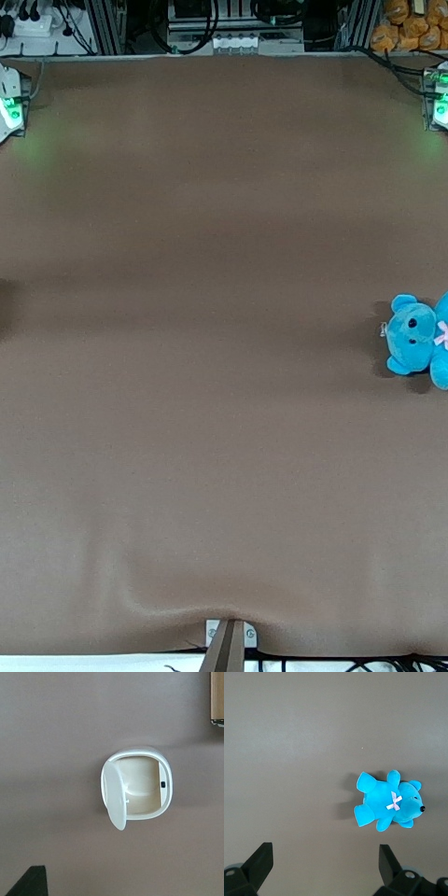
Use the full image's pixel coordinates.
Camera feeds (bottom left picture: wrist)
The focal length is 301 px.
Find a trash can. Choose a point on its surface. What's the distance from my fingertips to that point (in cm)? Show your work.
Where the fingertips would meet: at (138, 861), depth ~ 15.5 cm
Trash can: at (142, 785), depth ~ 69.5 cm
Ahead = object depth - fingertip depth = 69.5 - 15.5 = 54.0 cm
Right of the fingertips ~ -2.4 cm
Down from the fingertips ~ 0.9 cm
Straight-line distance = sqrt(ahead**2 + right**2 + down**2) = sqrt(54.0**2 + (-2.4)**2 + 0.9**2) = 54.1 cm
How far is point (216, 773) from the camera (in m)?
0.699
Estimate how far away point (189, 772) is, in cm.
69.9
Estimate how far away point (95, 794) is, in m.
0.705
